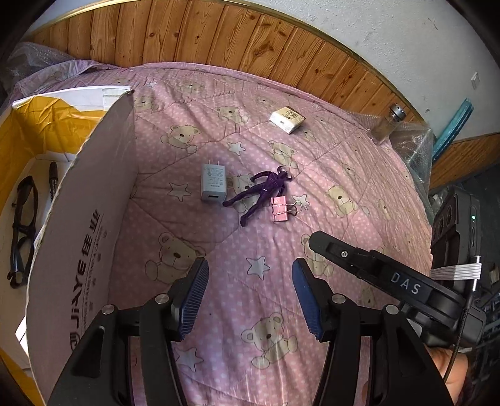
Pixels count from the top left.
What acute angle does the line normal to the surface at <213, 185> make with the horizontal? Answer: 89 deg
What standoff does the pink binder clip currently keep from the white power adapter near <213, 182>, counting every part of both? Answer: 6.2 cm
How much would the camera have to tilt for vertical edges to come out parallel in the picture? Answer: 53 deg
